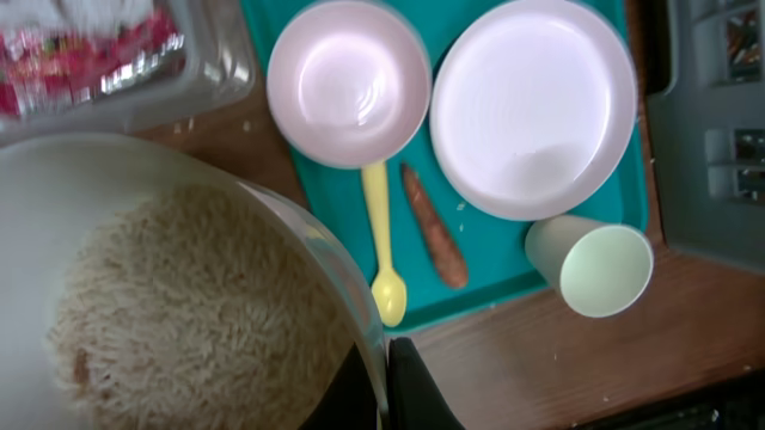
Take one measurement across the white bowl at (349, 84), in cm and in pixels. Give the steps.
Real size ≈ 12.1 cm
Edges: (267, 84), (430, 84)
Apparent size = 430 - 267 = 163 px
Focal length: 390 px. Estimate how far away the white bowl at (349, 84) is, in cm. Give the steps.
Depth = focal length × real size / apparent size = 390 × 12.1 / 163 = 29.0 cm
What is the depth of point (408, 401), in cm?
6.2
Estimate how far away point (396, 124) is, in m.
0.32
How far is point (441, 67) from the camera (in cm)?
31.6
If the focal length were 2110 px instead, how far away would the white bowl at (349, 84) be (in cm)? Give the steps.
Depth = focal length × real size / apparent size = 2110 × 12.1 / 163 = 156.6 cm
